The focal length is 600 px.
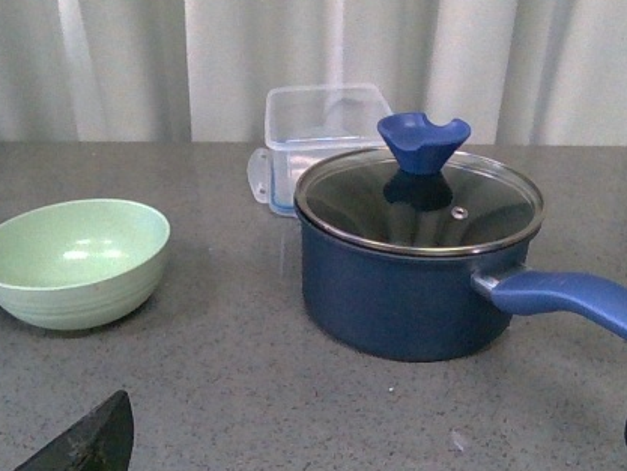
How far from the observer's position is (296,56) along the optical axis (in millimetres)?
753

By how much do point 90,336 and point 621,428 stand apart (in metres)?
0.351

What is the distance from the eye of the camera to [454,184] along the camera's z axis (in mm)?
421

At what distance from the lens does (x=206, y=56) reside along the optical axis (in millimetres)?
734

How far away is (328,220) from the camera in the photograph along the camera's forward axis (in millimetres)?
383

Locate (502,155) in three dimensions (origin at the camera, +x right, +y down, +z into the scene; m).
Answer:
(0.236, -0.099, 0.749)

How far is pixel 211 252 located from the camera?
53.1 centimetres

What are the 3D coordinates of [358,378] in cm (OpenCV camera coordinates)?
(2.9, 9.2, 38.1)

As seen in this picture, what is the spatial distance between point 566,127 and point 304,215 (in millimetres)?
527

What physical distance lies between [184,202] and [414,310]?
332 mm

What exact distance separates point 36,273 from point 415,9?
20.59 inches

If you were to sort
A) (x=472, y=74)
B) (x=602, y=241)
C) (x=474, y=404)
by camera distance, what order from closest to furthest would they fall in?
(x=474, y=404), (x=602, y=241), (x=472, y=74)

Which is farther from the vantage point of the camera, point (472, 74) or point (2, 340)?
point (472, 74)

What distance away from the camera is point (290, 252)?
53.1 cm

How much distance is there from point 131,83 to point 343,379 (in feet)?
1.738

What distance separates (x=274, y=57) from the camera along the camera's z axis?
756 millimetres

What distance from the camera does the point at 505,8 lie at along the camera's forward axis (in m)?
0.705

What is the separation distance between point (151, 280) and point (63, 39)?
0.440m

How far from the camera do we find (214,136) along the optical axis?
78.9cm

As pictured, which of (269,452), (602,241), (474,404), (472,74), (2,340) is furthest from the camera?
(472,74)

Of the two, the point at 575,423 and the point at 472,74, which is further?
the point at 472,74

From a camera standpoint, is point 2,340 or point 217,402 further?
point 2,340

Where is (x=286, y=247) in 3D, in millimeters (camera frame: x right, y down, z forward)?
(-24, 11, 539)
